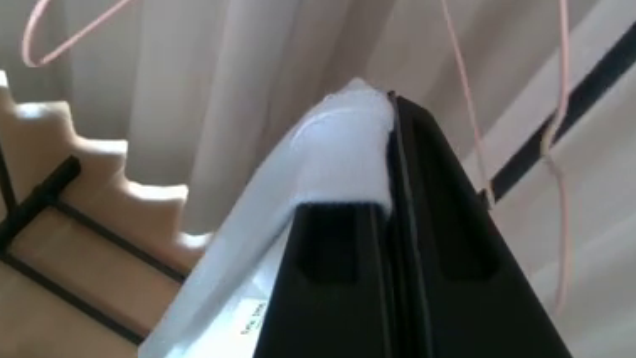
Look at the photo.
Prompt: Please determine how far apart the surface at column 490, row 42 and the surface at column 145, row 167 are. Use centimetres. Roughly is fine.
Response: About 92 centimetres

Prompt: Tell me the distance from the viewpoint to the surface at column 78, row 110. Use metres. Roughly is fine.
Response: About 1.34 metres

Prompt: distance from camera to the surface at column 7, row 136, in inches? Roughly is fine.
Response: About 55 inches

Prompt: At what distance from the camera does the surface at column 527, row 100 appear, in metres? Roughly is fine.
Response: About 0.70 metres

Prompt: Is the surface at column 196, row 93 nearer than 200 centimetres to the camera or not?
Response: Yes

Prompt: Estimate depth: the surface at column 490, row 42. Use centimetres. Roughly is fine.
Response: About 72 centimetres

